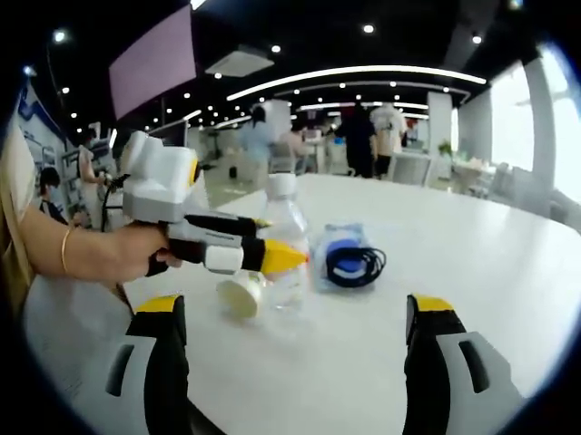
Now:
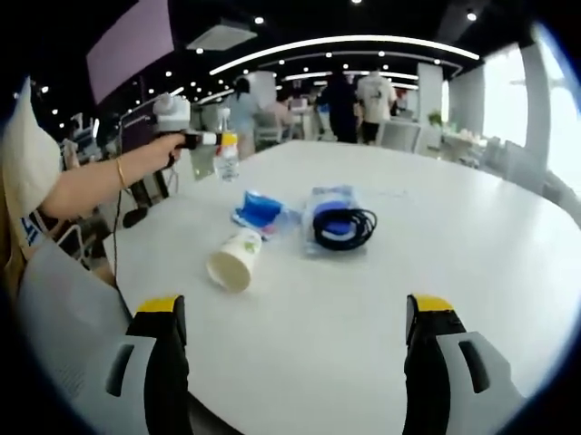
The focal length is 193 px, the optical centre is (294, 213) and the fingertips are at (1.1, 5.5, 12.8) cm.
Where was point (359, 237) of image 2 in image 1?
[368, 275]
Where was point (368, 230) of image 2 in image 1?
[377, 269]
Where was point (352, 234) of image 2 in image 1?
[362, 272]
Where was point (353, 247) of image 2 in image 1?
[363, 285]
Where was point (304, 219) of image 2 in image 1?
[317, 256]
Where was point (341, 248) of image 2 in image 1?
[352, 285]
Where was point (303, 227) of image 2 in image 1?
[316, 263]
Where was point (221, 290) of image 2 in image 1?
[230, 318]
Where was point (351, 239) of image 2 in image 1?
[361, 277]
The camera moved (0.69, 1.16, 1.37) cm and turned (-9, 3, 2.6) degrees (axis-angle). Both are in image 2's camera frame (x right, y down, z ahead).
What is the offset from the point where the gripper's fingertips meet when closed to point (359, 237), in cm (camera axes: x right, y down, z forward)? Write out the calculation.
Match in image 1: (368, 275)
Lens distortion: small
With the camera's turn undone = (368, 275) rotated by (9, -3, -2.6) degrees = (356, 239)
Shift in x = 356 - 359 = -3 px, too small to triangulate
Estimated depth ≈ 30.0 cm
Right of the camera ≈ 10.5 cm
Down from the camera ≈ 4.0 cm
Offset = (right, down, depth) - fingertips = (10.5, 4.0, 30.0) - (1.1, 5.5, 12.8) = (9.4, -1.5, 17.2) cm
Between the fingers? no
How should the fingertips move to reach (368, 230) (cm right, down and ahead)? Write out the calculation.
Match in image 1: (377, 269)
Lens distortion: small
With the camera's turn undone = (377, 269) rotated by (9, -3, -2.6) degrees = (365, 233)
Shift in x = 365 - 368 = -3 px, too small to triangulate
Estimated depth ≈ 31.2 cm
Right of the camera ≈ 12.6 cm
Down from the camera ≈ 2.9 cm
Offset = (right, down, depth) - fingertips = (12.6, 2.9, 31.2) - (1.1, 5.5, 12.8) = (11.5, -2.6, 18.4) cm
Between the fingers? no
